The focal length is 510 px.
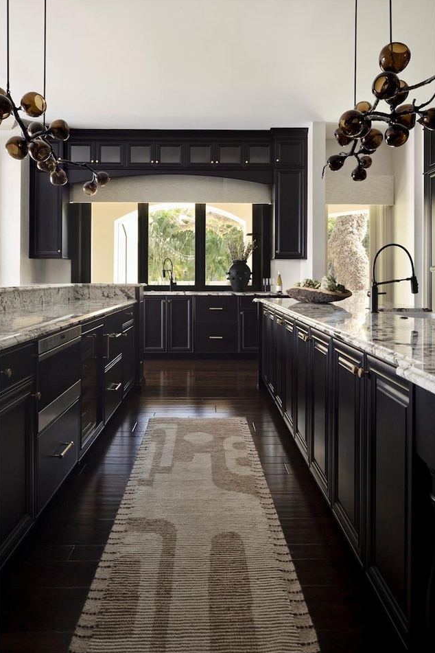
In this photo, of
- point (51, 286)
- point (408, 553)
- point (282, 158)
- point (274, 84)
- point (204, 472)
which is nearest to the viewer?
point (408, 553)

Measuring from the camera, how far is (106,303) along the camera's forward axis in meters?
4.15

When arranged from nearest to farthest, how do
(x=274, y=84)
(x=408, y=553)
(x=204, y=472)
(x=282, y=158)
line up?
(x=408, y=553), (x=204, y=472), (x=274, y=84), (x=282, y=158)

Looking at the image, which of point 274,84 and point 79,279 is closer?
point 274,84

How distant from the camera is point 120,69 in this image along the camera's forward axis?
4974mm

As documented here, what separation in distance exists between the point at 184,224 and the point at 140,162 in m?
1.12

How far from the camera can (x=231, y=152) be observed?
6.81m

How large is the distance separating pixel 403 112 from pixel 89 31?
282 centimetres

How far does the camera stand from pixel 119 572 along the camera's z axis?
176 centimetres

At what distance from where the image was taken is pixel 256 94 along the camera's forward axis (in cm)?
554

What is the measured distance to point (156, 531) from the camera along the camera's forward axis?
205cm

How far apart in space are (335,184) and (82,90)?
3517mm

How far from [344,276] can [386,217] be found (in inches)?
47.0

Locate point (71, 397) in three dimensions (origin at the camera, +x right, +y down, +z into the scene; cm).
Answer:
(-74, 36, 256)

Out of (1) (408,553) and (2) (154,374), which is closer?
(1) (408,553)

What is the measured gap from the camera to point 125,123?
21.4 ft

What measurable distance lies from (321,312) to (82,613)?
1964 mm

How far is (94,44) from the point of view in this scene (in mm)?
4466

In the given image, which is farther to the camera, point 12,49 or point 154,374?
point 154,374

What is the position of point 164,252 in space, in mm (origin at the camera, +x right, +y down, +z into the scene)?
(-782, -1090, 7485)

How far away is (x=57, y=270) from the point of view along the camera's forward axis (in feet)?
23.7

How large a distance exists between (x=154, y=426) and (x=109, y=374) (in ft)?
1.60

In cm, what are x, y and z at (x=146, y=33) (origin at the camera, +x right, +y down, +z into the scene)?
(-60, -247, 428)
